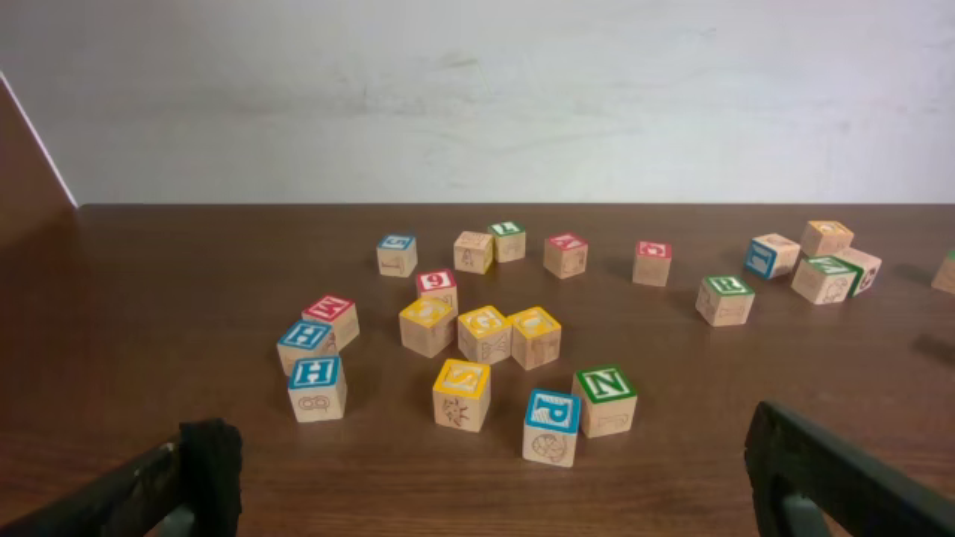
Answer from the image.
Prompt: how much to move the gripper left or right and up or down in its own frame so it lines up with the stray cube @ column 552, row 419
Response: Right by 0.043 m and down by 0.128 m.

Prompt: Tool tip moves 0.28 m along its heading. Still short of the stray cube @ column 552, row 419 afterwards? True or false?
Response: False.

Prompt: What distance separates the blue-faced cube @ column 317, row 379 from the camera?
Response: Approx. 0.306 m.

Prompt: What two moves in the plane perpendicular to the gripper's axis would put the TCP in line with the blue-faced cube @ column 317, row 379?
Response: Left by 0.102 m and down by 0.125 m.

